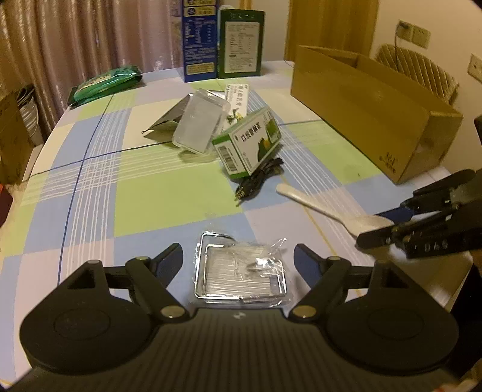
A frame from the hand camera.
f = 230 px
<question>In photo terms, if a rope tied to the cardboard box at (389,116) is pulled leftwards, does the cardboard box at (389,116) move away from the centre or toward the centre?</question>
<answer>Toward the centre</answer>
<question>When the cardboard box at (389,116) is dragged toward the photo's centre, which side of it trails, right or left?</question>
<answer>Right</answer>
